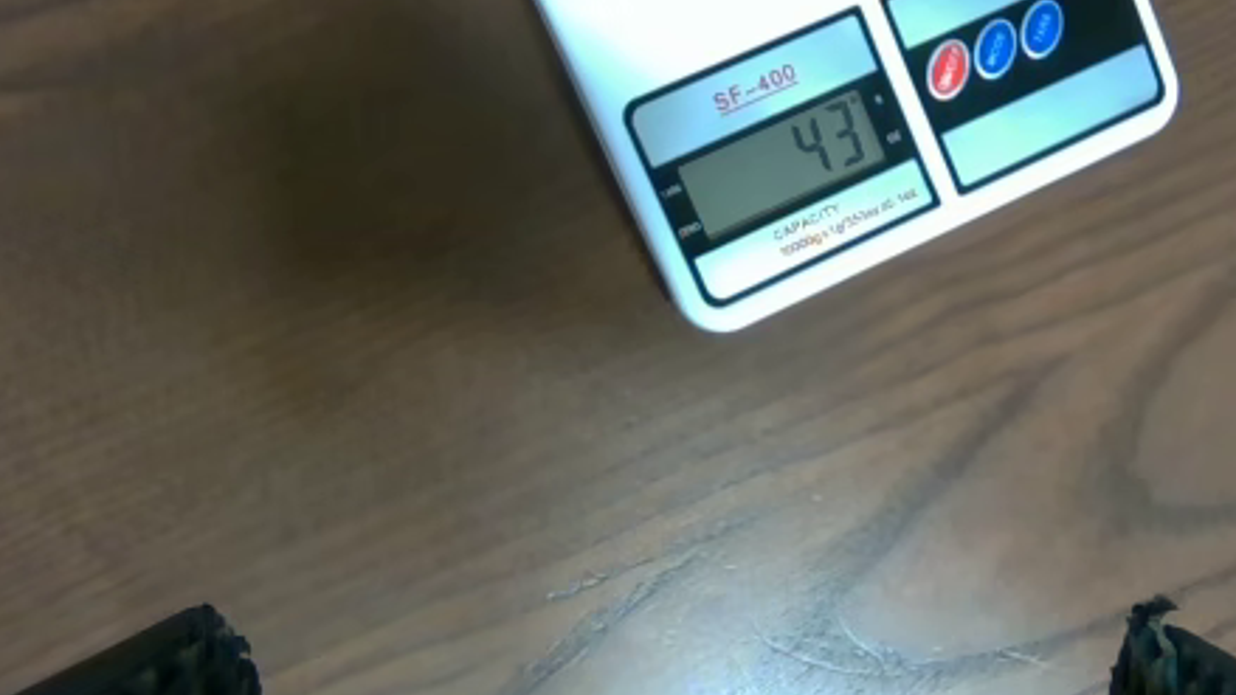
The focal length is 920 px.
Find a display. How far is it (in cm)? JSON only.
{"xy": [809, 153], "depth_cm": 23.2}
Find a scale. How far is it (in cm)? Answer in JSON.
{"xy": [854, 21], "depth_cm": 23.3}
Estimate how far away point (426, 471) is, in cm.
23.3
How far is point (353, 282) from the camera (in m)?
0.234
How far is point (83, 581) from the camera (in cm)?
22.2
